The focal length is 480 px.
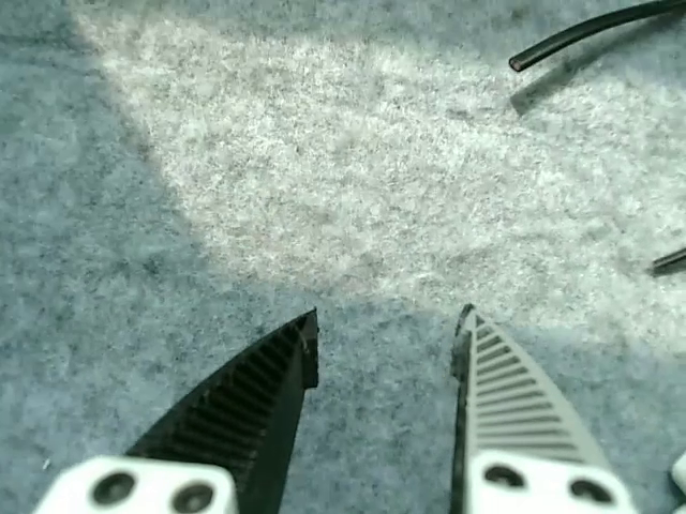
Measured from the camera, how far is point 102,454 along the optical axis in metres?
0.136

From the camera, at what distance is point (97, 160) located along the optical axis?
0.469 feet

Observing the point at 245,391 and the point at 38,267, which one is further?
the point at 38,267

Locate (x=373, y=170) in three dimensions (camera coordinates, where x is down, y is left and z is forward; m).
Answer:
(-0.025, -0.009, 0.139)

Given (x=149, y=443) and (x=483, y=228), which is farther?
(x=483, y=228)

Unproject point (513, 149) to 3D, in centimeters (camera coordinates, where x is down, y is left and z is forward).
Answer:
(-3.1, -4.9, 14.0)

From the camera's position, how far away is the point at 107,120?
0.144 m

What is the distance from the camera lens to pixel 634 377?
13.4 cm

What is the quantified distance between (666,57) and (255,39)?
12.2 centimetres

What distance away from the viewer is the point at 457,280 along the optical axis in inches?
5.35

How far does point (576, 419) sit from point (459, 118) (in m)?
0.088

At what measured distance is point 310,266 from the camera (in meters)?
0.138

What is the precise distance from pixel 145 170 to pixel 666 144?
152 mm

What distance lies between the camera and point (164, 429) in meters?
0.084

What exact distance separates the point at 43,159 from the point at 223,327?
7.4 cm

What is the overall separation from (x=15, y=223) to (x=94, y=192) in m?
0.025

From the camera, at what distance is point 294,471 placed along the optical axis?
134 mm

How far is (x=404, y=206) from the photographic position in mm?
138

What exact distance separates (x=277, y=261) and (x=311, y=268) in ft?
0.033

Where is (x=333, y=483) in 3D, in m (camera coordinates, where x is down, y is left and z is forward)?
(0.062, 0.003, 0.134)
